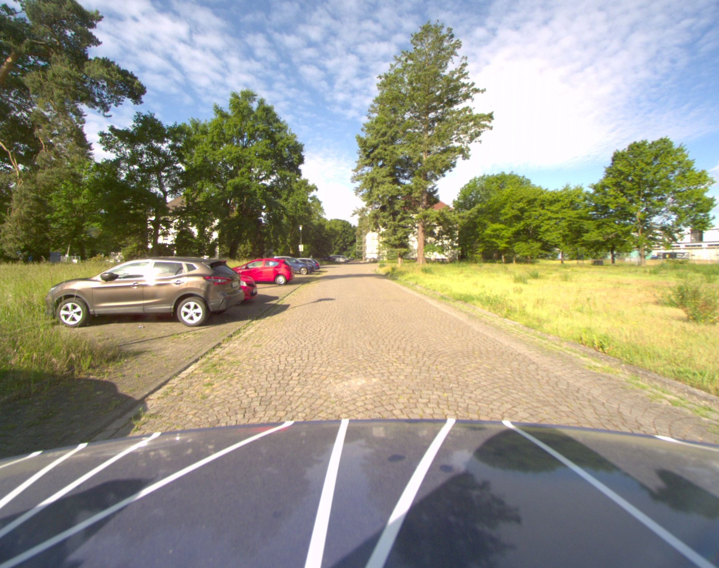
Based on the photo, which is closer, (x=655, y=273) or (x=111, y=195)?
(x=655, y=273)

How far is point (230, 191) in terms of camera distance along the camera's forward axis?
142ft

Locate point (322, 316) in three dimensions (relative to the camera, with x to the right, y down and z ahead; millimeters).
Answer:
(-1021, 877, 8575)

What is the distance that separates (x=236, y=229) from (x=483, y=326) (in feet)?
136

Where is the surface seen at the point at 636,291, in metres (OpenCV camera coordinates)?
(11.53, 0.26, 13.67)

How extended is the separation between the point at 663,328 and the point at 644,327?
0.32 metres

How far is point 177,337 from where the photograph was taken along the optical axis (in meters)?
6.71

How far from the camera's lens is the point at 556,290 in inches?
566

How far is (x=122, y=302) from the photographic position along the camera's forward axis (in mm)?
6743

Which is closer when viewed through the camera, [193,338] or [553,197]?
[193,338]

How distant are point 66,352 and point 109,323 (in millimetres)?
4171

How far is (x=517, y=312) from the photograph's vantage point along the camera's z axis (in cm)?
818

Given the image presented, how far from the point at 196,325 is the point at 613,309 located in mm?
11339

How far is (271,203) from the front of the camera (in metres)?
44.4

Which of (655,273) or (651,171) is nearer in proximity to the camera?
(655,273)

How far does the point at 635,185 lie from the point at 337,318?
3512cm

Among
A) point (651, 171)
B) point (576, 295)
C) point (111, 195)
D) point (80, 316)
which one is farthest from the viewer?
point (111, 195)

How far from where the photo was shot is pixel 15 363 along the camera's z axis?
3916mm

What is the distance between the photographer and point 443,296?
41.1 feet

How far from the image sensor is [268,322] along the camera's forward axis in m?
8.39

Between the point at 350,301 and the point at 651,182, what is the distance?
99.2 ft

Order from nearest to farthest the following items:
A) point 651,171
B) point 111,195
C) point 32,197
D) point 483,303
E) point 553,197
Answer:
point 483,303 < point 32,197 < point 651,171 < point 111,195 < point 553,197

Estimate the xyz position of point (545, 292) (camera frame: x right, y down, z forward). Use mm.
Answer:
(7522, 345, 13157)
